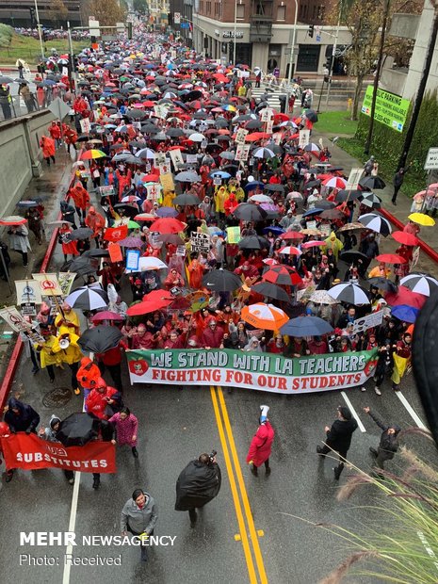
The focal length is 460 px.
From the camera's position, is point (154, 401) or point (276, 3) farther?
point (276, 3)

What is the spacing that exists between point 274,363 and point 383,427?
2466 mm

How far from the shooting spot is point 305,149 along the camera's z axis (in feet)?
65.2

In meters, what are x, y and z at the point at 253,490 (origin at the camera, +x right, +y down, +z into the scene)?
(0.57, 3.26, 7.58)

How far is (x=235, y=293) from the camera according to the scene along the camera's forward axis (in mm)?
11445

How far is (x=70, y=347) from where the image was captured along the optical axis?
9.23m

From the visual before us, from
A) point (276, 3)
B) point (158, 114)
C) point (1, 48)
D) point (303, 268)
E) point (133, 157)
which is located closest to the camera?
point (303, 268)

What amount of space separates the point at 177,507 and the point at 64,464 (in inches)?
85.7

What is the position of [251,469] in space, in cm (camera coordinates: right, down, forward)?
(55, 305, 793)

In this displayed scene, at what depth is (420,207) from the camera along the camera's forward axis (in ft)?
57.0

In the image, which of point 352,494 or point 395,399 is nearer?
point 352,494

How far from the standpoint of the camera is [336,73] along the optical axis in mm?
62281

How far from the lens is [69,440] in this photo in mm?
7090

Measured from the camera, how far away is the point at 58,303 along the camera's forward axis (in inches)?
397

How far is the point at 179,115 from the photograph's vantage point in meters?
26.4

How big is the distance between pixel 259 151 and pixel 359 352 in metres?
11.7

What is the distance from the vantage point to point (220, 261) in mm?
13156

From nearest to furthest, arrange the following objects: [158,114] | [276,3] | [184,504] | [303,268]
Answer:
1. [184,504]
2. [303,268]
3. [158,114]
4. [276,3]

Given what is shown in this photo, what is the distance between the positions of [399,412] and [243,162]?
14222 mm

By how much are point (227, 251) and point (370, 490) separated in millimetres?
7982

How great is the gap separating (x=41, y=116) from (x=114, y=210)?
46.6 ft

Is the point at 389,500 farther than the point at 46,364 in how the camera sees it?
No

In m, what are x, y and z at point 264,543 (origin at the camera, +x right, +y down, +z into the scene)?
(0.66, 3.69, 6.76)
